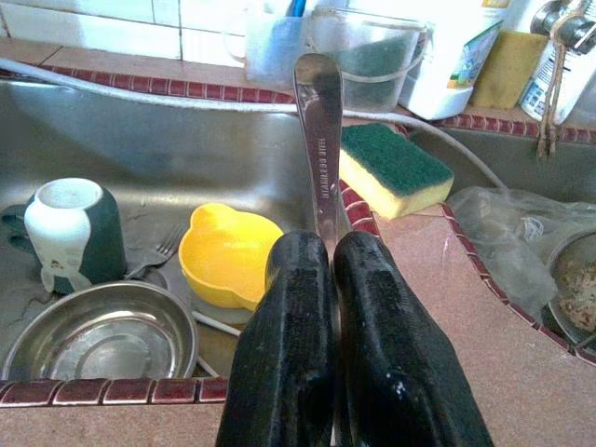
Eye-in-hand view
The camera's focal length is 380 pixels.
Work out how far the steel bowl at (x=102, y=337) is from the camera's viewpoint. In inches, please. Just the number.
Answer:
13.5
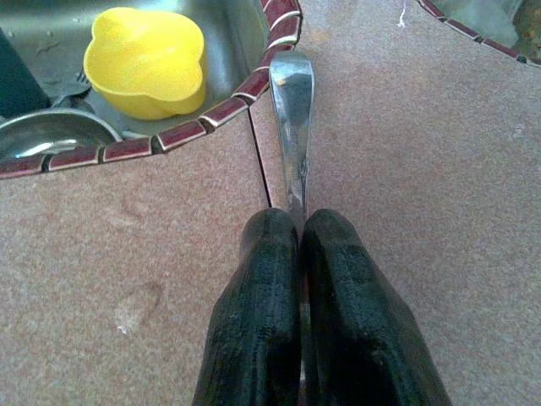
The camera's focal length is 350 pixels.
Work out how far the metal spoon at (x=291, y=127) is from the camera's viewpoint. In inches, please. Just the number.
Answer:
5.4
